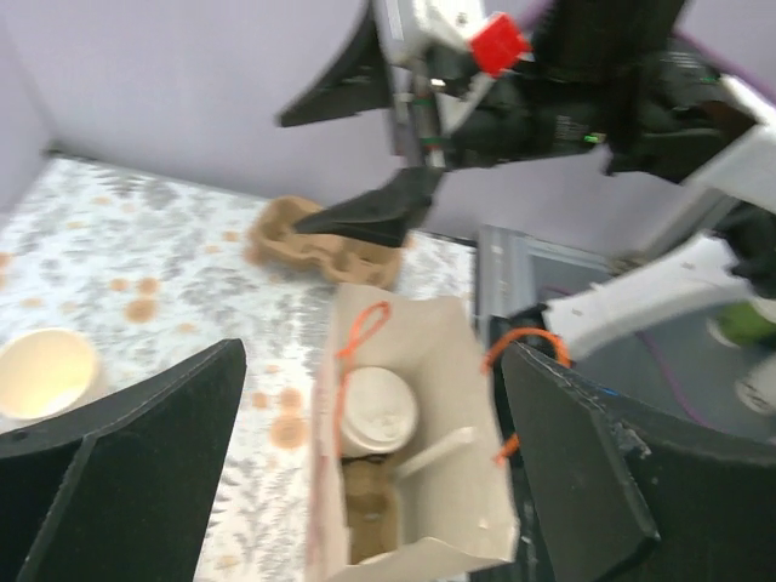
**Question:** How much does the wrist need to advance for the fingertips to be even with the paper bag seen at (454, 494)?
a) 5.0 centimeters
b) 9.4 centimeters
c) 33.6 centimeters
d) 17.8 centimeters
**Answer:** a) 5.0 centimeters

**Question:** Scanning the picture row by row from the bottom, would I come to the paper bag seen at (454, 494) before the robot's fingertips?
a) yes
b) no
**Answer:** a) yes

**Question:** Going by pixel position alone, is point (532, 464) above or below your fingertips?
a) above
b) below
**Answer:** b) below

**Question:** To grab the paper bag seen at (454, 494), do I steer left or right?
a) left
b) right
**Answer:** b) right

